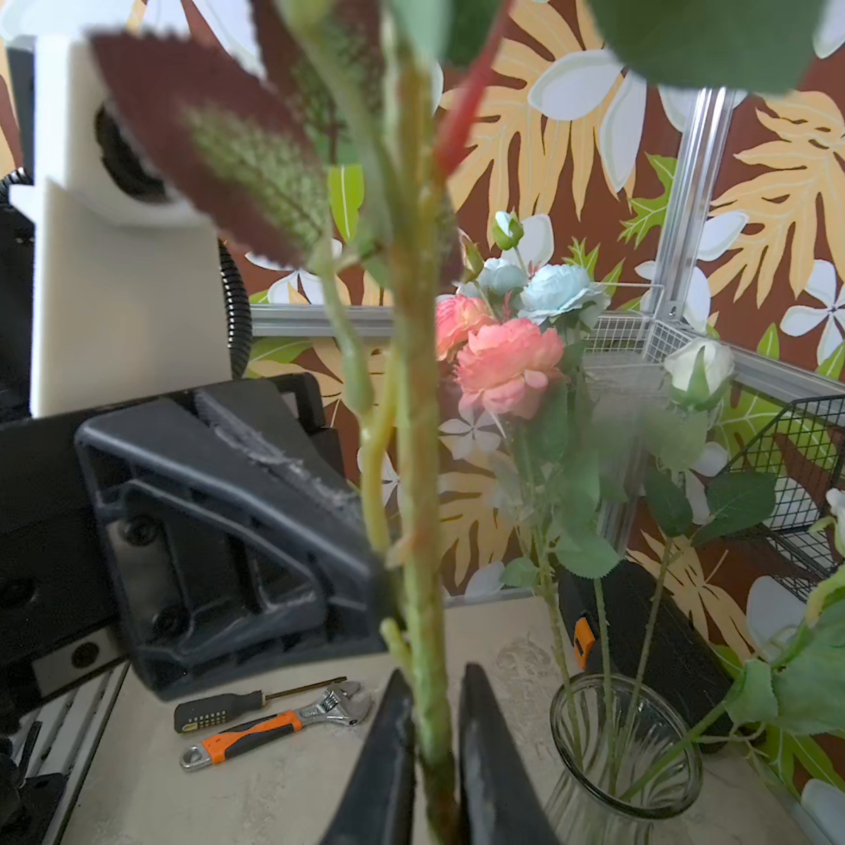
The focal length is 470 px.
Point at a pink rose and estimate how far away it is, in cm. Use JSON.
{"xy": [508, 359], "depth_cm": 29.4}
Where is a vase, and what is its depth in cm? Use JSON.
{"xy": [606, 755], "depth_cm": 33.3}
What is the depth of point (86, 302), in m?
0.112
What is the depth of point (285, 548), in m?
0.086
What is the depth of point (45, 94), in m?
0.095
